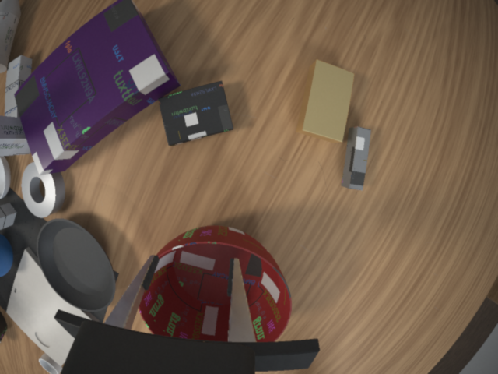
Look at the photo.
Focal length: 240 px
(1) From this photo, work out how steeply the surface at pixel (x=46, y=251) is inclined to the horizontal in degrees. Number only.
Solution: 49
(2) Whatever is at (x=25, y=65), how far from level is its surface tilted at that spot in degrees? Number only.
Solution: 90
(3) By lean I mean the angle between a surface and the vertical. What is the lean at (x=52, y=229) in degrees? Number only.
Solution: 40
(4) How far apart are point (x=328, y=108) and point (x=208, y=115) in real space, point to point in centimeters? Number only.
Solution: 11
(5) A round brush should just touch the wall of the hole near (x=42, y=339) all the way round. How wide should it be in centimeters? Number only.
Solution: 4
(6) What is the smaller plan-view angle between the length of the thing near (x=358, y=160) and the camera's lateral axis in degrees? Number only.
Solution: 83
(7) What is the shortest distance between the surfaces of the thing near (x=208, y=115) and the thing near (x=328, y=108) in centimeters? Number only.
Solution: 6
